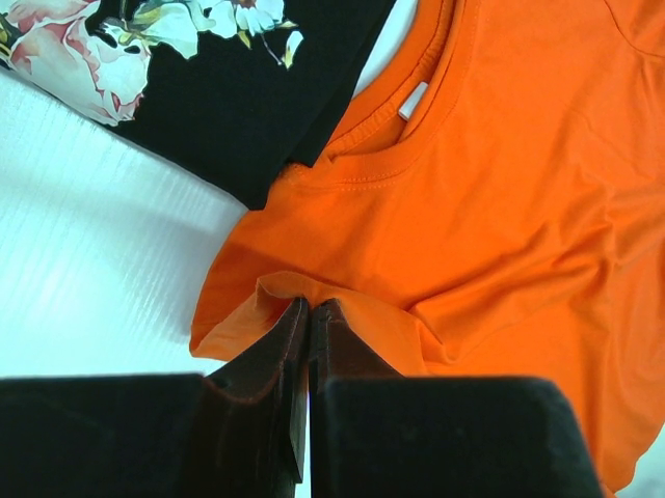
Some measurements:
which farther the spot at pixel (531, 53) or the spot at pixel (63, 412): spot at pixel (531, 53)
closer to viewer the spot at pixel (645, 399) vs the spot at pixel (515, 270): spot at pixel (515, 270)
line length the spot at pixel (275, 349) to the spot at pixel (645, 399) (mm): 533
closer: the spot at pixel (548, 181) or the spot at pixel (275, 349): spot at pixel (275, 349)
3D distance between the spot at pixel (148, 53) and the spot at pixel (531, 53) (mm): 263
